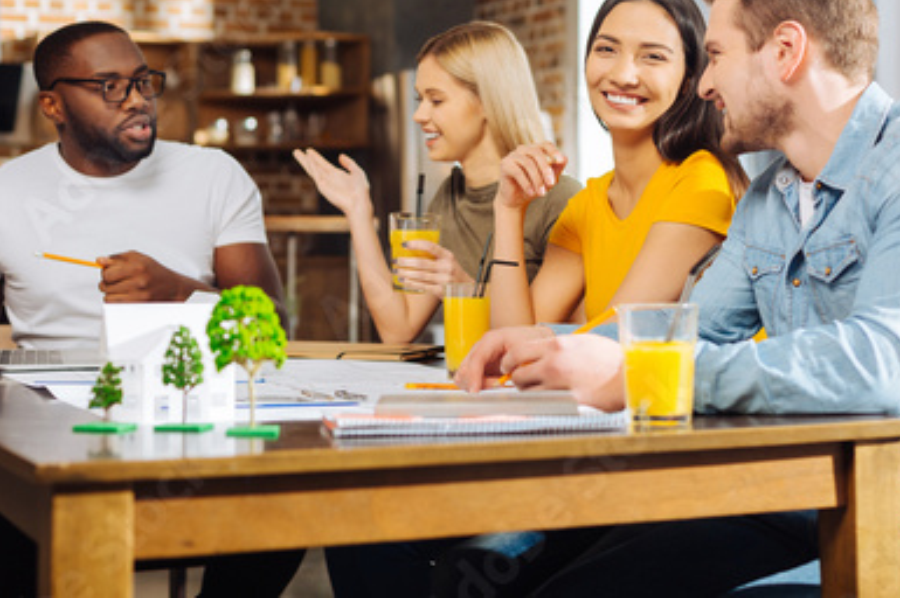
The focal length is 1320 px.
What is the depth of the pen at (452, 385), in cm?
158.8
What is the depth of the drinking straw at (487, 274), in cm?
217.1
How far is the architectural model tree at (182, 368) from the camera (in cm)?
116.3
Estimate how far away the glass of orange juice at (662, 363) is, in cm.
118.5
